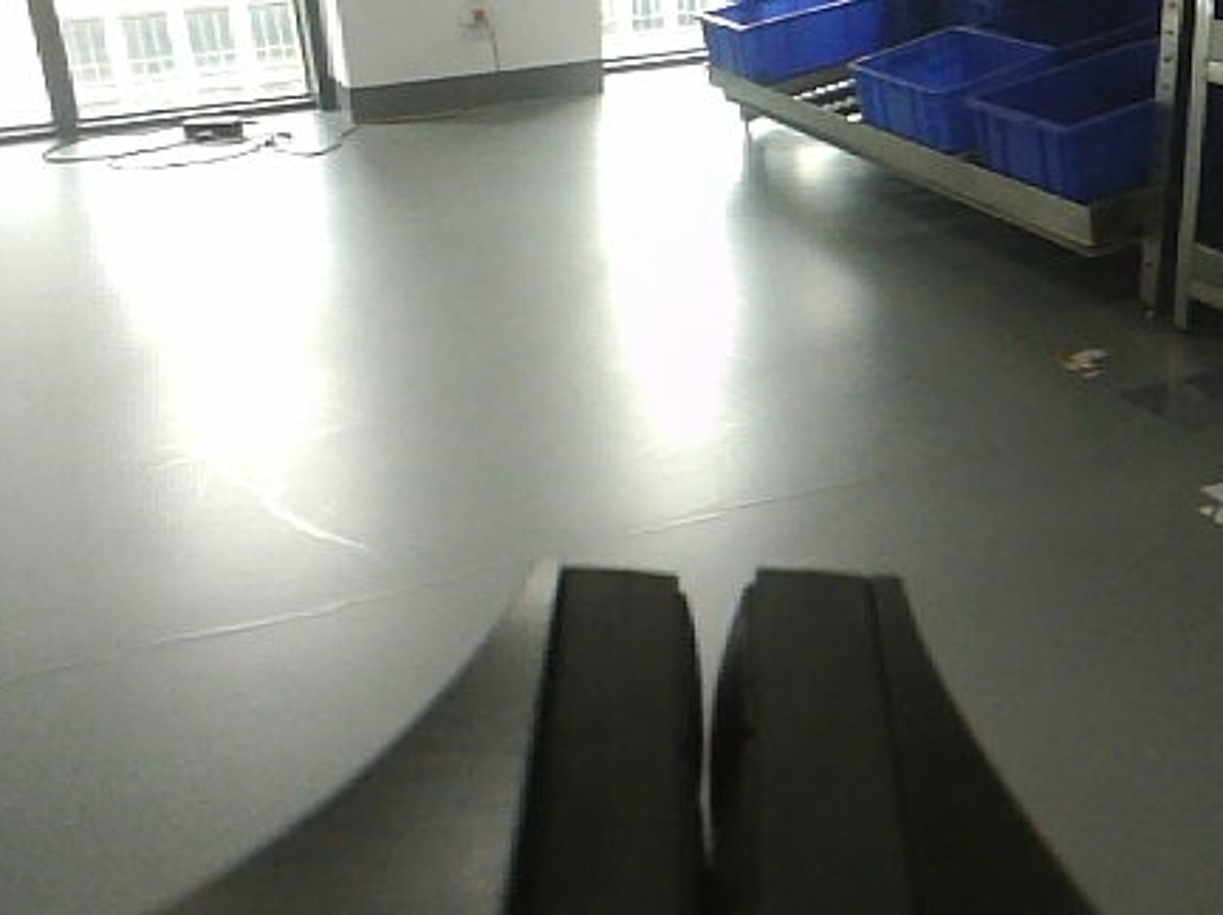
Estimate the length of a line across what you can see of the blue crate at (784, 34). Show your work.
Actual span: about 51.9 cm
Edge pixels: (710, 52), (899, 7)
Apparent span = sqrt((899 - 710)^2 + (52 - 7)^2) = 194 px
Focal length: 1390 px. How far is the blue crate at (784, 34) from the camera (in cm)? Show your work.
Depth = focal length * actual span / apparent span = 1390 * 51.9 / 194 = 371.9 cm
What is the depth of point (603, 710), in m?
0.097
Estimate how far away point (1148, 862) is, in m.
1.321
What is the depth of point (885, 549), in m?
1.878
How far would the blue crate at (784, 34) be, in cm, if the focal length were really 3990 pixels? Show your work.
Depth = focal length * actual span / apparent span = 3990 * 51.9 / 194 = 1067.4 cm
